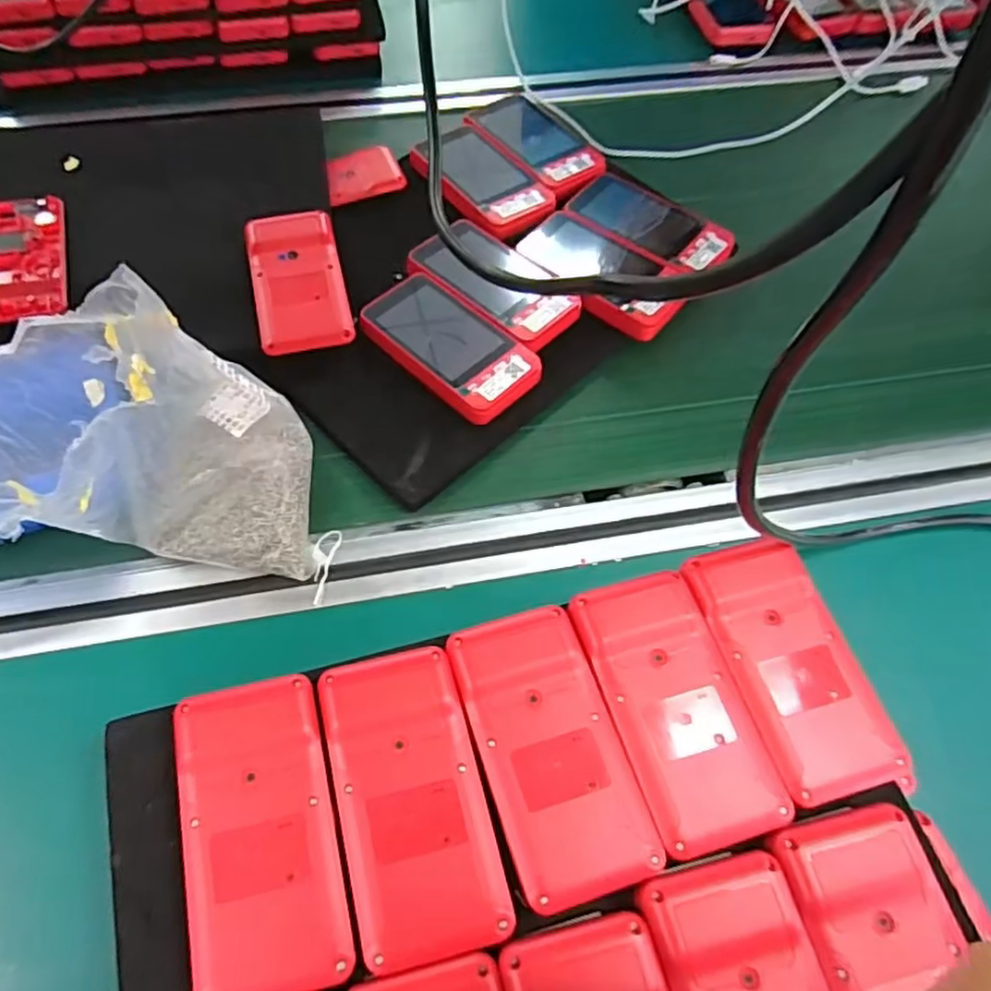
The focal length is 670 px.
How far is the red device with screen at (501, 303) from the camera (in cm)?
47.7
